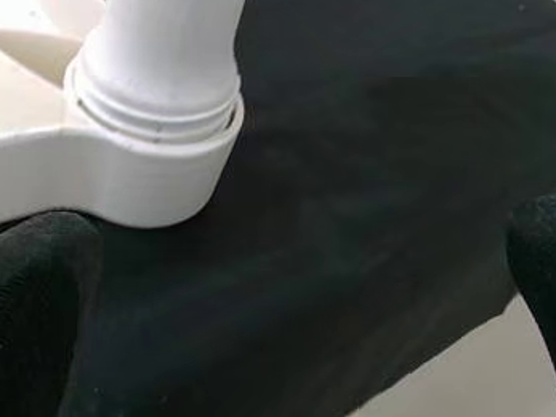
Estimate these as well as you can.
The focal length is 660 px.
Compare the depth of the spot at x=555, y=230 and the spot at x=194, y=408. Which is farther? spot at x=194, y=408
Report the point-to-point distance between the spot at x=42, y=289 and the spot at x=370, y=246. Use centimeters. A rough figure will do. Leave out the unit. 17
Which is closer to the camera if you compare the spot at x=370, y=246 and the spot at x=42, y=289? spot at x=42, y=289
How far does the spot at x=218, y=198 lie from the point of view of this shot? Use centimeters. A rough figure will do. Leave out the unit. 23
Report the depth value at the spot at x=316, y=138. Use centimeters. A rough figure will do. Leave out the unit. 27
